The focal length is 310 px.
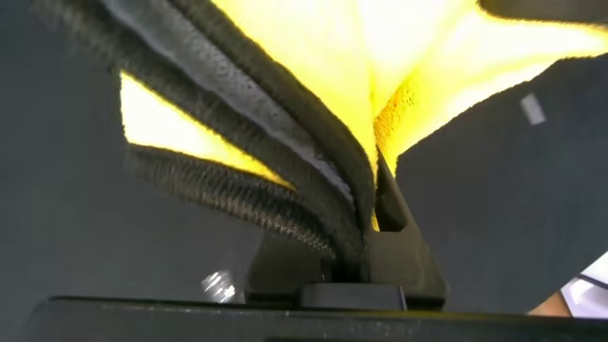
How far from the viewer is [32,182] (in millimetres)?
239

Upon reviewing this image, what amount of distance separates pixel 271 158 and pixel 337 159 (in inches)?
0.65

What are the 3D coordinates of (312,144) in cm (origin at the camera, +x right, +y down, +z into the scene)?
(0.3, -0.6, 7.3)

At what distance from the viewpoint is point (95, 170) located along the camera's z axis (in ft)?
0.798

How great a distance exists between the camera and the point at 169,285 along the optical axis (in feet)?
0.835

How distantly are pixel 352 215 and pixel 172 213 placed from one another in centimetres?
21.0

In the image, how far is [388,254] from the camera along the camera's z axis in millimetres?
82

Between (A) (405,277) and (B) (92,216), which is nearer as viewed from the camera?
(A) (405,277)

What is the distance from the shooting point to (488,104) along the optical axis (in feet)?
0.886

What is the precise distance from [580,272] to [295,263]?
0.356 meters

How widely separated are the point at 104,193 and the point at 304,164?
9.18 inches

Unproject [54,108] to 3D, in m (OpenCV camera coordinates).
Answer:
(-0.190, -0.048, 0.237)

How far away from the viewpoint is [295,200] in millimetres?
75

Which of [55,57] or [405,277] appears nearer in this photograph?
[405,277]

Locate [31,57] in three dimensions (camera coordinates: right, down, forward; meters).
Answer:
(-0.204, -0.086, 0.233)

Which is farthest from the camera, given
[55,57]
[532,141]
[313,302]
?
[532,141]

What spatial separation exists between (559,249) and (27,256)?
0.466 metres

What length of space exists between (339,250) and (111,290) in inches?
9.96

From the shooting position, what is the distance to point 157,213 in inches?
9.85

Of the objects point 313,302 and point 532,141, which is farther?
point 532,141

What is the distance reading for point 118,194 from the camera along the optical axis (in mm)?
246

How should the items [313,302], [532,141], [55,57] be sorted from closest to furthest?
[313,302] < [55,57] < [532,141]

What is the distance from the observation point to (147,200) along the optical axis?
0.249 meters
